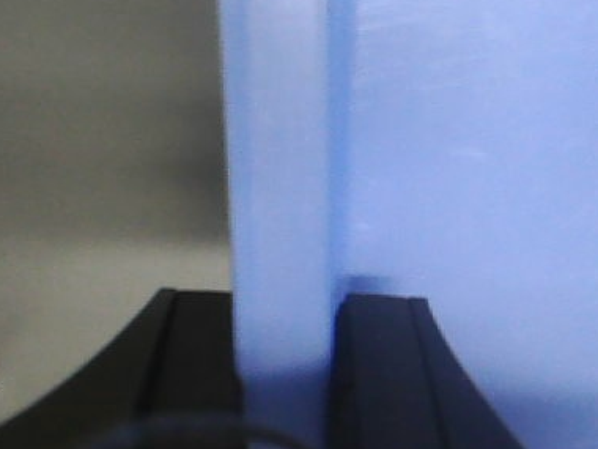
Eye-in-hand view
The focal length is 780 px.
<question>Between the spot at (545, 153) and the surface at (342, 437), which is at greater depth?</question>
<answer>The spot at (545, 153)</answer>
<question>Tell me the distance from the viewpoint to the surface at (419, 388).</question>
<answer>9.5 cm</answer>
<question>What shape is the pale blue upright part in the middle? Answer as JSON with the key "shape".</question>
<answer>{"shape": "long vertical strip"}</answer>
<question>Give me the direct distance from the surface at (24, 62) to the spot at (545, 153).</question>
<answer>84.6 cm</answer>
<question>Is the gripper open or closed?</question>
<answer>Partly open</answer>
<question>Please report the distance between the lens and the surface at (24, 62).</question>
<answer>89.7 cm</answer>
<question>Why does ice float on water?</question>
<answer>Ice floats because it is less dense than liquid water.</answer>
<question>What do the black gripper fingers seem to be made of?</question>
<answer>They seem to be made of plastic or rubber.</answer>
